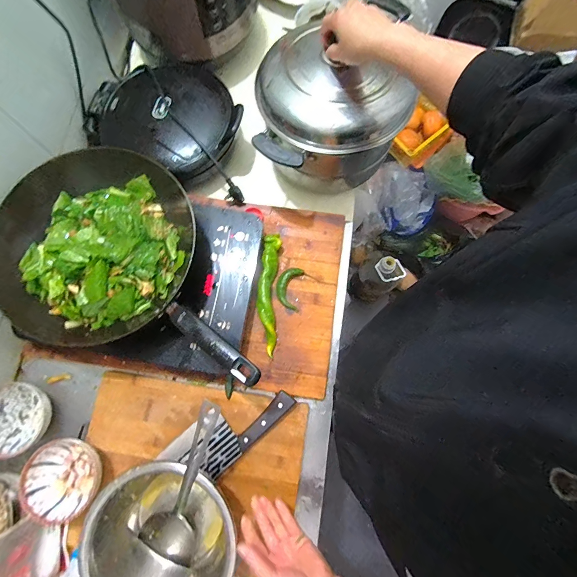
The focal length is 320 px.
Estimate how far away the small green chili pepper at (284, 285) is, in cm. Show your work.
Opposite edges: (295, 267), (287, 309)
Actual size ≈ 8.1 cm
Apparent size = sqrt((295 - 287)^2 + (309 - 267)^2) = 43 px
Depth = focal length * actual size / apparent size = 320 * 8.1 / 43 = 60.3 cm
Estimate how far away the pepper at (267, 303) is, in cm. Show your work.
Opposite edges: (275, 233), (269, 357)
Actual size ≈ 23.3 cm
Apparent size = sqrt((275 - 269)^2 + (357 - 233)^2) = 124 px
Depth = focal length * actual size / apparent size = 320 * 23.3 / 124 = 60.1 cm
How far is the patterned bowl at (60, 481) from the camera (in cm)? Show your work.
Opposite edges: (60, 438), (60, 525)
Actual size ≈ 14.1 cm
Apparent size = 525 - 438 = 87 px
Depth = focal length * actual size / apparent size = 320 * 14.1 / 87 = 51.9 cm
